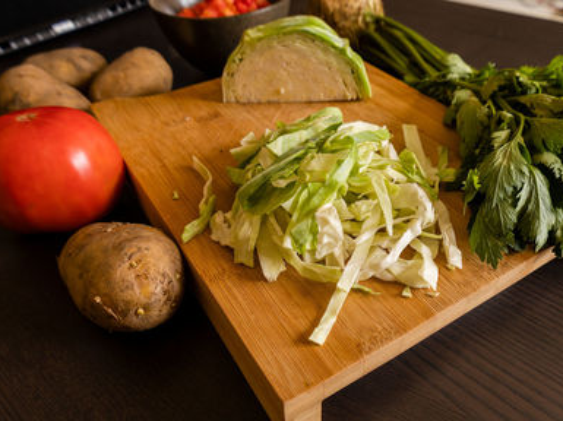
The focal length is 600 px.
The width of the potato at [123, 275] is 0.066 m.
The pile of chopped cabbage is approximately 0.162 m in width.
